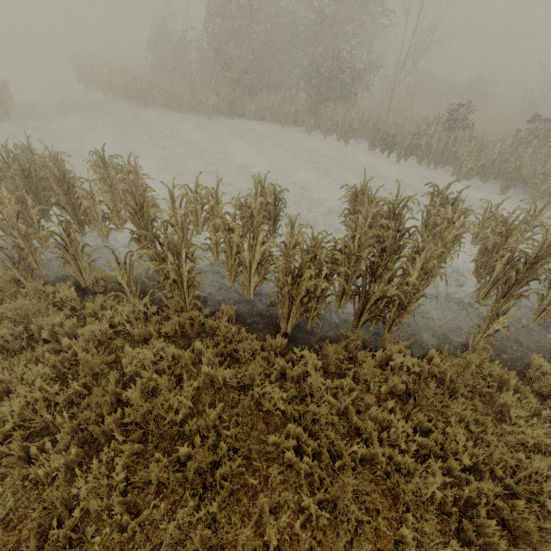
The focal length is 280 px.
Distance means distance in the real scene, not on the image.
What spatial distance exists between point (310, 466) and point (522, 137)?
22049 millimetres

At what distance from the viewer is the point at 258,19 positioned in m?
18.7

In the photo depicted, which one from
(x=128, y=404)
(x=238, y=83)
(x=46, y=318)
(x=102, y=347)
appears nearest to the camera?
(x=128, y=404)

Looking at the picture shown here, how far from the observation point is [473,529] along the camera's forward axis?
306cm

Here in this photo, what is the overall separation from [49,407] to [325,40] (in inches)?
972

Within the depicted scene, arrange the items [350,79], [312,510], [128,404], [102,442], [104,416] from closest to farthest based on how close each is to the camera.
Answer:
[312,510]
[102,442]
[104,416]
[128,404]
[350,79]

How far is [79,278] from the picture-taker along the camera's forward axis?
19.0 ft

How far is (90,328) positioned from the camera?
15.0 feet

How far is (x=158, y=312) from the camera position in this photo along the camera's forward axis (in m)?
5.55

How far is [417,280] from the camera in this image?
5.26m

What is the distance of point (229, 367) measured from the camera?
15.5ft

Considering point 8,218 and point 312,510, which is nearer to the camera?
point 312,510

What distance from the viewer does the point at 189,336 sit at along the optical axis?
5.15m

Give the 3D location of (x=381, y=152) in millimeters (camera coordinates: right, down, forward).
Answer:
(6172, -7122, 15992)

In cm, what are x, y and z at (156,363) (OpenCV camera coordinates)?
(-185, 137, 429)

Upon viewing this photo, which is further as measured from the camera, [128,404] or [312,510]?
[128,404]

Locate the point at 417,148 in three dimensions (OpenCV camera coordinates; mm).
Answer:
(7911, -7051, 15297)

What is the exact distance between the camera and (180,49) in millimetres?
24219

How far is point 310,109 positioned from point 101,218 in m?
18.6

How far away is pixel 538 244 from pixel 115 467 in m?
10.3

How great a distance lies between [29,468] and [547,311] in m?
9.48

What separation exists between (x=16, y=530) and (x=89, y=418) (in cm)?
115
